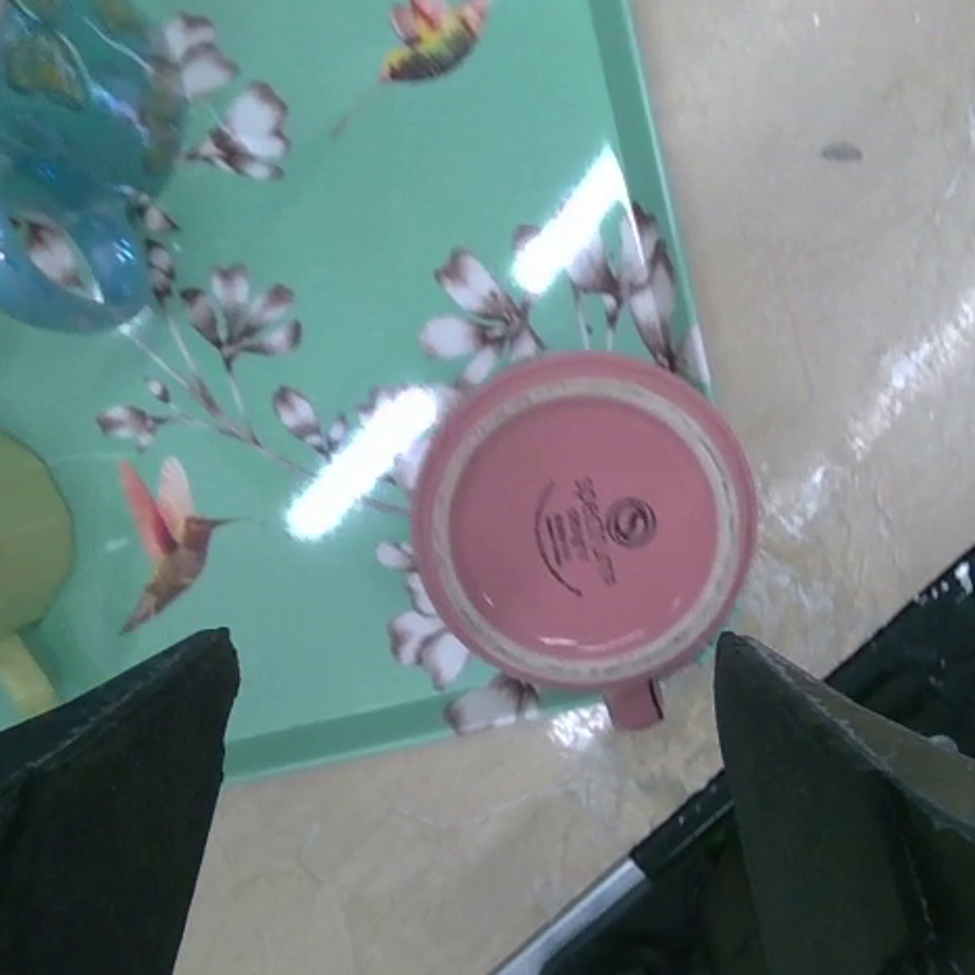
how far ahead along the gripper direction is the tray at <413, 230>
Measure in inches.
8 inches

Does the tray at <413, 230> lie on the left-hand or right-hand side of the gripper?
Left

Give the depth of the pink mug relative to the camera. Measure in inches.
9 inches

